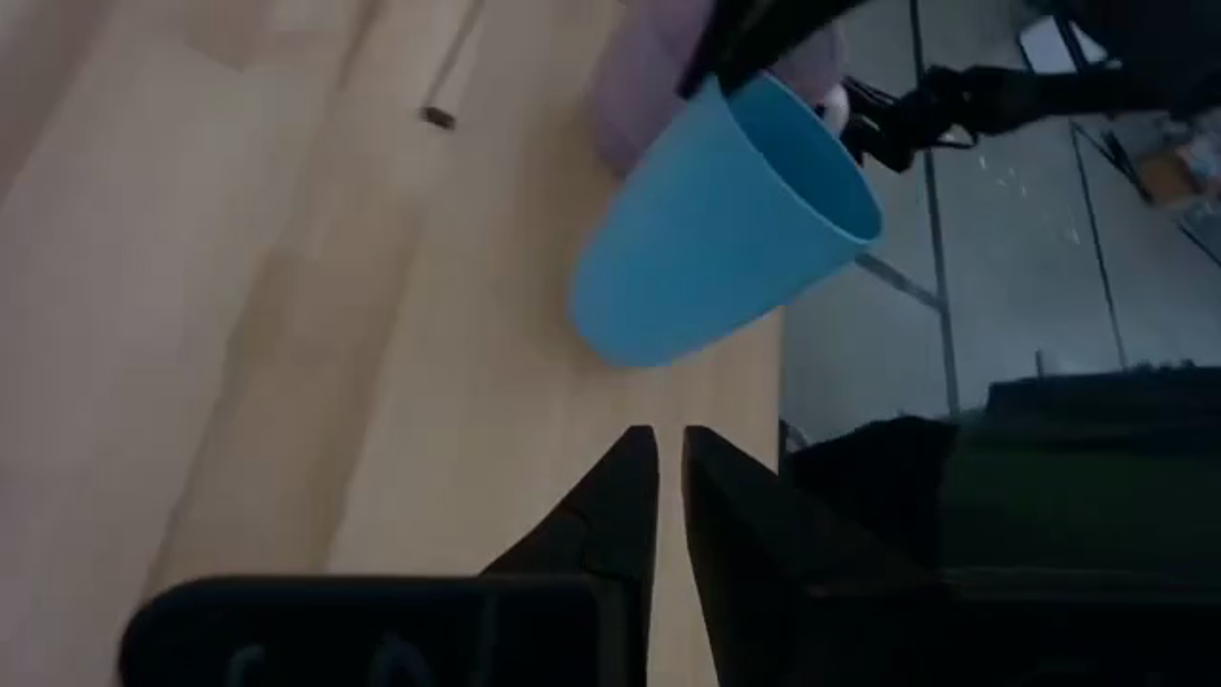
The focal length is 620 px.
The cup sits 20.0 centimeters from the camera.
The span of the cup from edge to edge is 7.1 centimeters.
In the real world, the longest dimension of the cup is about 12.7 centimeters.
